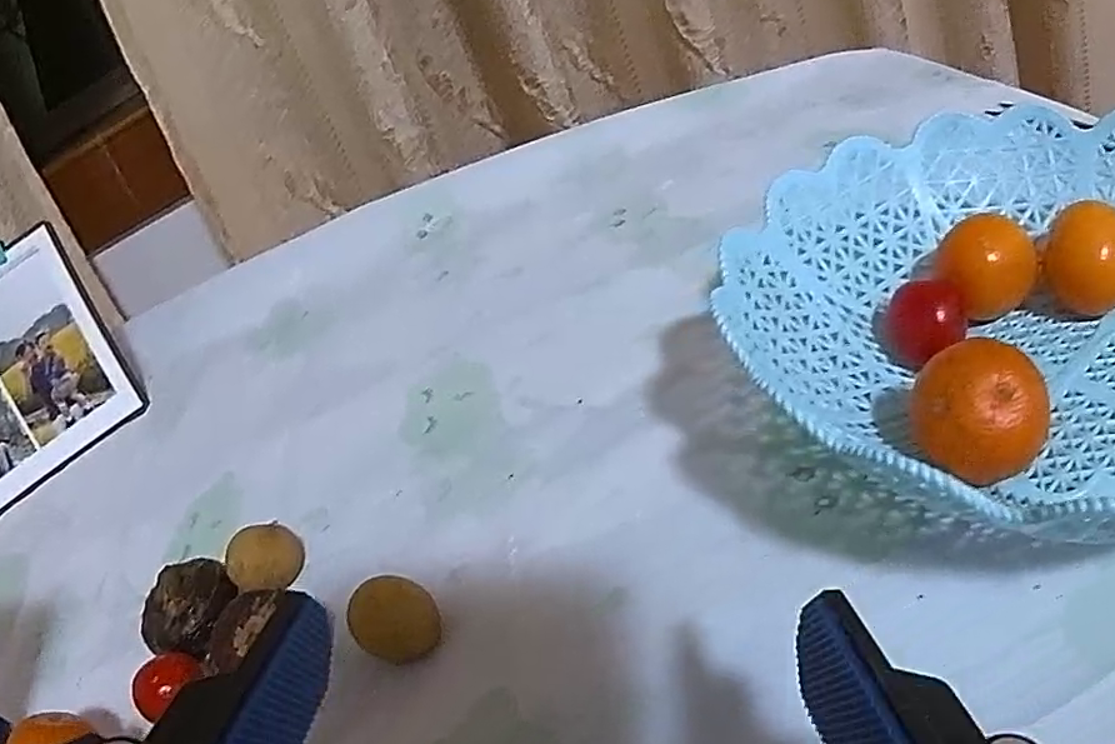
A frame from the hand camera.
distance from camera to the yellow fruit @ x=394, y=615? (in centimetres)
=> approx. 21.0 centimetres
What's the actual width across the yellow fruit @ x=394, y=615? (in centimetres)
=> approx. 2.9 centimetres
